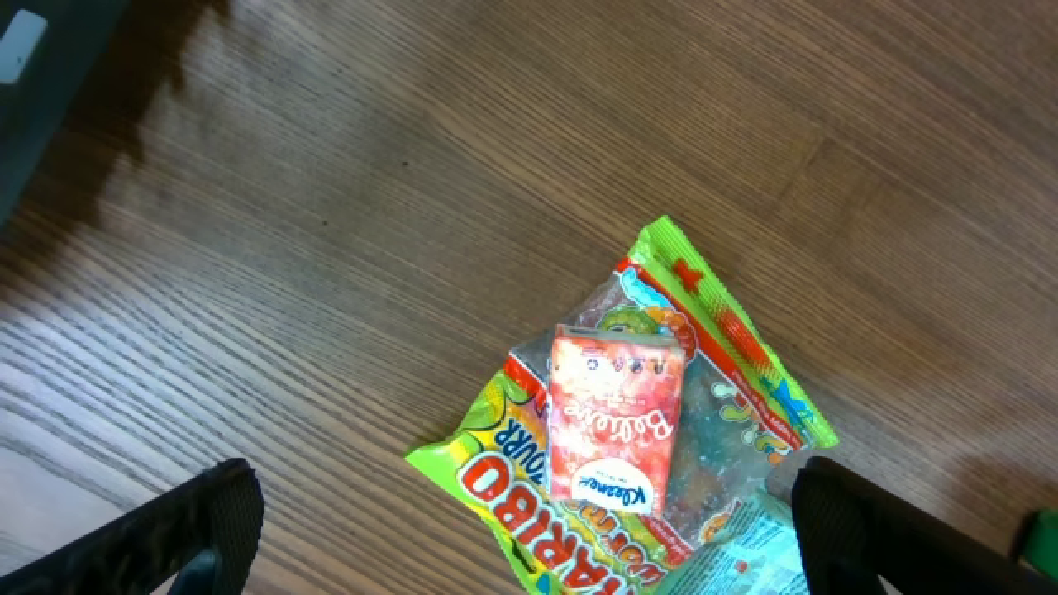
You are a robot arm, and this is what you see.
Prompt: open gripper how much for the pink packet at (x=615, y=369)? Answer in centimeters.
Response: approx. 5.1 cm

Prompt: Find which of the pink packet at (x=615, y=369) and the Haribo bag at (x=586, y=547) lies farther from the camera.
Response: the Haribo bag

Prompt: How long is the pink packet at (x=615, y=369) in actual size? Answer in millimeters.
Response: approx. 74 mm

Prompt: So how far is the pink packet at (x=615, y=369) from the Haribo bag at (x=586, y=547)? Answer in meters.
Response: approx. 0.100 m

